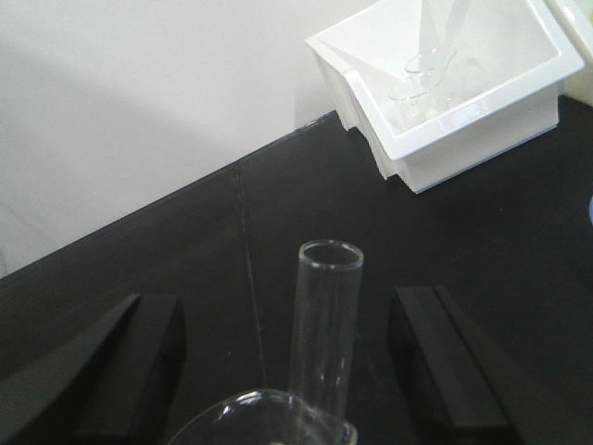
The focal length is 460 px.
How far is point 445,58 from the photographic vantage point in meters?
0.476

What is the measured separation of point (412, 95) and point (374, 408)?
35.2 centimetres

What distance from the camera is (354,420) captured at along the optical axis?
256mm

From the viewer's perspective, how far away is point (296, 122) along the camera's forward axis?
625mm

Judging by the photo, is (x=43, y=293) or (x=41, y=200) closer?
(x=43, y=293)

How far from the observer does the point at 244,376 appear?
1.038 feet

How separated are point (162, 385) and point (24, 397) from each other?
28 millimetres

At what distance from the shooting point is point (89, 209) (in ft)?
2.097

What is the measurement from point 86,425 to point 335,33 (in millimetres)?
508

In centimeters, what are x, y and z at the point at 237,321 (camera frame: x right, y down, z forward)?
(-4.2, 9.2, 36.5)

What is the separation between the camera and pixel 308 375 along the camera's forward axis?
15.4cm

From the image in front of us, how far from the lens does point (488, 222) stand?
1.079ft

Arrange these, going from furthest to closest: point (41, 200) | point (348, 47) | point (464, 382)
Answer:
point (41, 200)
point (348, 47)
point (464, 382)

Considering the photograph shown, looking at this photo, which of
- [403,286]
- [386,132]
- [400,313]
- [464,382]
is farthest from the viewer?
[386,132]

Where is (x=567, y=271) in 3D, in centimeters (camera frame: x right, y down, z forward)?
(16.1, 3.8, 27.1)

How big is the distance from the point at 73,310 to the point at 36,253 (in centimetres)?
20.2

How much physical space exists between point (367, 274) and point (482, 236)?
84 mm

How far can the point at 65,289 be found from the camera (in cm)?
55.4

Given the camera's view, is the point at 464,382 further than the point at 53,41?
No

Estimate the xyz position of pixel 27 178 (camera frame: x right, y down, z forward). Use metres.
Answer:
(-0.347, -0.037, 0.607)

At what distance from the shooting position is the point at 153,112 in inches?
23.24

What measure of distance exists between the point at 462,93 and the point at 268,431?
14.75 inches

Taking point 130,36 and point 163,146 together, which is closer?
point 130,36
